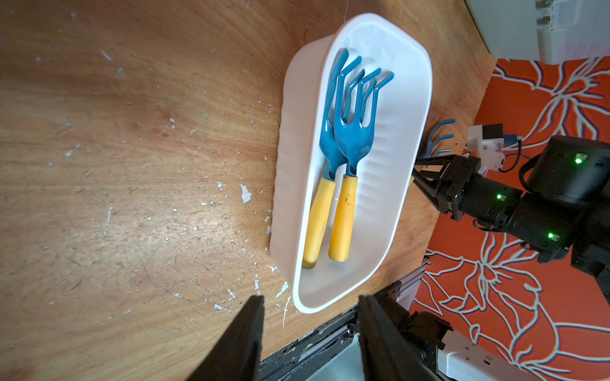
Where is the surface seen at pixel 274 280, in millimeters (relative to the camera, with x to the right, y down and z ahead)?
(-41, 110, 261)

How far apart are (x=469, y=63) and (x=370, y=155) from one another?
34.4 cm

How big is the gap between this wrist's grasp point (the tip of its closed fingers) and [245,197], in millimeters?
126

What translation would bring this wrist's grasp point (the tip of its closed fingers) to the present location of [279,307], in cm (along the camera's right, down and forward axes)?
(-3.8, 10.2, 18.8)

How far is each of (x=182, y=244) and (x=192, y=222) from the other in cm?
1.9

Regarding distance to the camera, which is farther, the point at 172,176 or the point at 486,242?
the point at 486,242

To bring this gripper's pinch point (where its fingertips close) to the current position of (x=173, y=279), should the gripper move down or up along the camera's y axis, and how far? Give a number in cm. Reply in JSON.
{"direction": "down", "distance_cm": 2.5}

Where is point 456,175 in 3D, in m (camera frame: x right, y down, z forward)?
(0.223, -0.012, 0.321)

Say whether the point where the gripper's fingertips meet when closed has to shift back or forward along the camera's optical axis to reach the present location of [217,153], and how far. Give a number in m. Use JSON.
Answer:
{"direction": "forward", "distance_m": 0.075}

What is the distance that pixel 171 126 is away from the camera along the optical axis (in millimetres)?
145

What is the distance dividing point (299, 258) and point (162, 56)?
0.160m

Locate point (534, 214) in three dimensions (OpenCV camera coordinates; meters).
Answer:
(0.272, 0.035, 0.256)

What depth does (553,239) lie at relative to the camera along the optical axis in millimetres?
245

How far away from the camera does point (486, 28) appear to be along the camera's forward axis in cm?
38.2

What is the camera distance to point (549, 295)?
53.2 centimetres

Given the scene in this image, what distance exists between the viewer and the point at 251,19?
0.514 ft

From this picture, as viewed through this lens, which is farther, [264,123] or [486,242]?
[486,242]

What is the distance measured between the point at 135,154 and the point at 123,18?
0.233 ft

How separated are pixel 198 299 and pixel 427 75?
0.301 meters

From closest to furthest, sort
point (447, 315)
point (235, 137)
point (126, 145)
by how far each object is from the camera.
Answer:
point (126, 145)
point (235, 137)
point (447, 315)

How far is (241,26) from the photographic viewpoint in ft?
0.504

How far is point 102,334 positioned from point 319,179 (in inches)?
8.59

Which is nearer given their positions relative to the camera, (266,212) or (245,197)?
(245,197)

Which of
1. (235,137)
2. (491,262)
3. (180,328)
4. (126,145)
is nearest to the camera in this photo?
(126,145)

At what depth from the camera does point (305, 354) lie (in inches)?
14.70

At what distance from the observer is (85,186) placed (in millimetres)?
127

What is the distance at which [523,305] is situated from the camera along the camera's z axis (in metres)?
0.564
